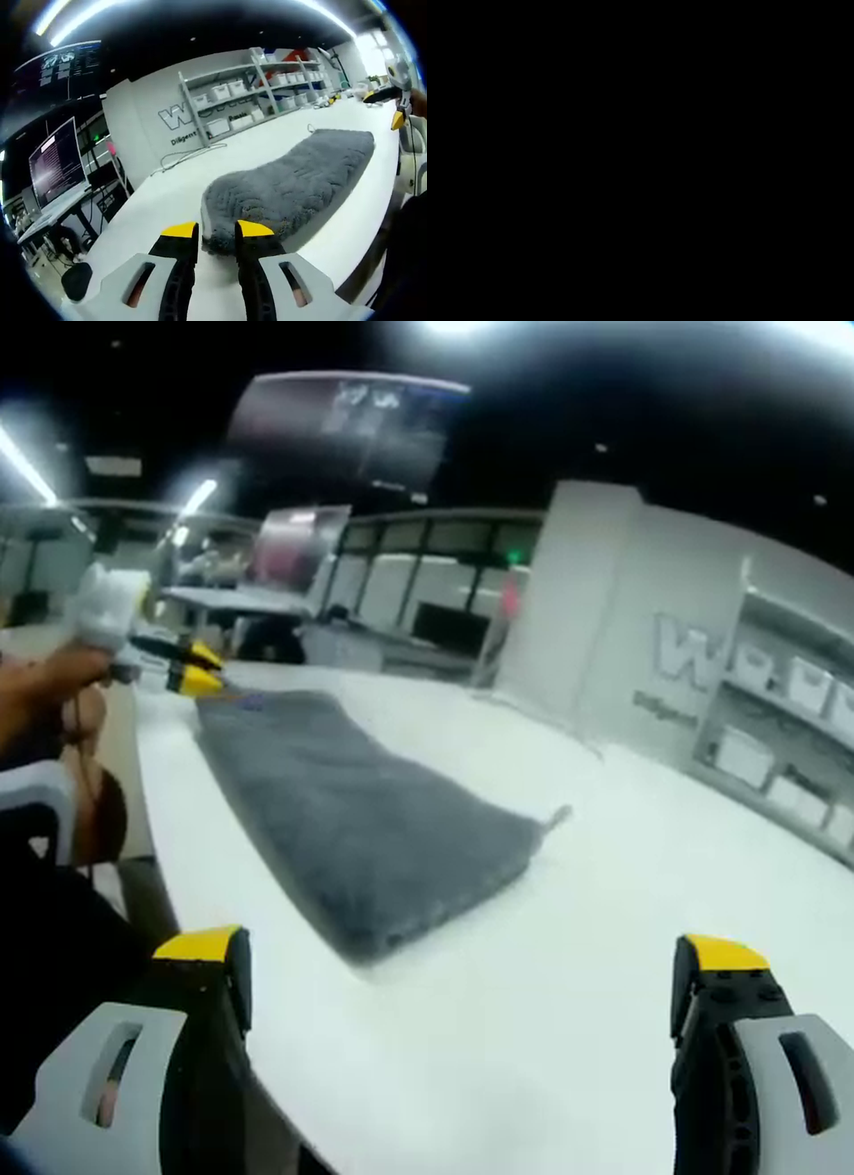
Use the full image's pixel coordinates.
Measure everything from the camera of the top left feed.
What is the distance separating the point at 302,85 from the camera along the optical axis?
291.7cm

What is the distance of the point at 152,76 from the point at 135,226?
3106 millimetres

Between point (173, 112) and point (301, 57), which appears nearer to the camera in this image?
point (173, 112)

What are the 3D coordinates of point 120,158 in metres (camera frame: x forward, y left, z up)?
(2.266, 1.812, 0.036)

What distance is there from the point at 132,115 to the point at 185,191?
2553 millimetres

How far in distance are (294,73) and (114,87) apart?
12.751ft

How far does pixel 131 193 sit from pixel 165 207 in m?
2.554

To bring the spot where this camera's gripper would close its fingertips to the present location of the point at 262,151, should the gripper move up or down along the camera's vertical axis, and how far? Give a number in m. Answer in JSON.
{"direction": "up", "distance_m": 0.082}

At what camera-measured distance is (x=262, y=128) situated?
1.025 meters

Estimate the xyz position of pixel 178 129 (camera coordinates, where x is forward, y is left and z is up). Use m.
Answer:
(2.713, 0.745, 0.618)

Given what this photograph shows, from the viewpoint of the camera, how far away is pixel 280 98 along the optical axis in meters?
3.117

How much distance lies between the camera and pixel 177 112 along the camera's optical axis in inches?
105.21

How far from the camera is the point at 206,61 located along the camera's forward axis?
8.784 ft

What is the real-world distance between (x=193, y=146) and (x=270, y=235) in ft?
9.241

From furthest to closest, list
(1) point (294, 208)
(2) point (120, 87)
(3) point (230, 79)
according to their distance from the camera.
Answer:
1. (3) point (230, 79)
2. (2) point (120, 87)
3. (1) point (294, 208)

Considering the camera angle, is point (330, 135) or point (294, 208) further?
point (330, 135)

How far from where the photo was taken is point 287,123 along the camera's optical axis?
2.687 feet

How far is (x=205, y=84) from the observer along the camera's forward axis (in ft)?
8.421

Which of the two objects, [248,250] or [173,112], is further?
[173,112]

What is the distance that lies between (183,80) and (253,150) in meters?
2.060

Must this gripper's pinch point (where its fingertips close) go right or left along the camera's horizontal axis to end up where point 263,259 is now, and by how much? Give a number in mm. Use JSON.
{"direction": "right", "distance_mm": 27}

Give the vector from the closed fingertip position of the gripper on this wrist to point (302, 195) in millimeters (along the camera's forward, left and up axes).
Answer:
(11, -98, 11)

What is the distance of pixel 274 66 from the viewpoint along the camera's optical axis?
8.286 feet

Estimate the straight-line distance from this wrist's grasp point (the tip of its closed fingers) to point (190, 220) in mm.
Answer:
132

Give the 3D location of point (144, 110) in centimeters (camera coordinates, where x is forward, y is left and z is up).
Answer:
(247.9, 142.0, 99.8)

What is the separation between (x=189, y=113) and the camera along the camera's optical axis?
2.737 meters

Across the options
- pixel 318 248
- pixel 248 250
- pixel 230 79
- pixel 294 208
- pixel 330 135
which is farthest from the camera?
pixel 230 79
